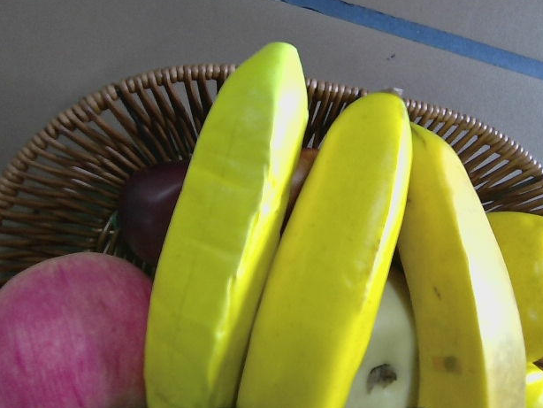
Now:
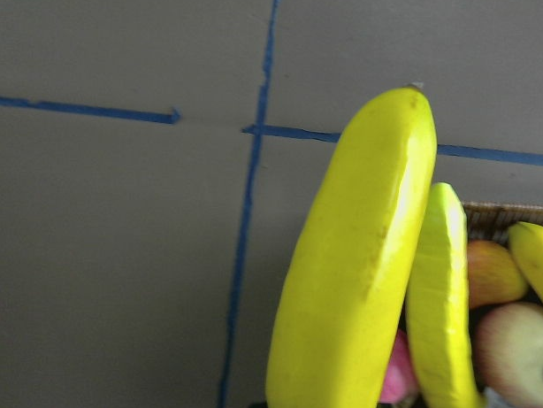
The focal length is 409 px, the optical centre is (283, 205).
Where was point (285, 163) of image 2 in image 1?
out of view
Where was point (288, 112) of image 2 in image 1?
out of view
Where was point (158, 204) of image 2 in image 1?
out of view
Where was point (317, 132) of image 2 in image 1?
out of view
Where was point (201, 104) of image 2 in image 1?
out of view
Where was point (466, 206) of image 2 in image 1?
[312, 91]
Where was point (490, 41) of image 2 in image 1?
out of view
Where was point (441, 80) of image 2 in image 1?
out of view
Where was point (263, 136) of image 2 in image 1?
out of view
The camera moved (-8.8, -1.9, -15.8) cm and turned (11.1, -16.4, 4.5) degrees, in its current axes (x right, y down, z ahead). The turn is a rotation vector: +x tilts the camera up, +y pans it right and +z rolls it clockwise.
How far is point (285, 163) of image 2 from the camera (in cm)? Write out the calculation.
In image 1: out of view, so can't triangulate
Depth by eye ≈ 41.2 cm
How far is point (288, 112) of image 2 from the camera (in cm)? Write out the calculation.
In image 1: out of view, so can't triangulate
Depth by eye ≈ 41.6 cm
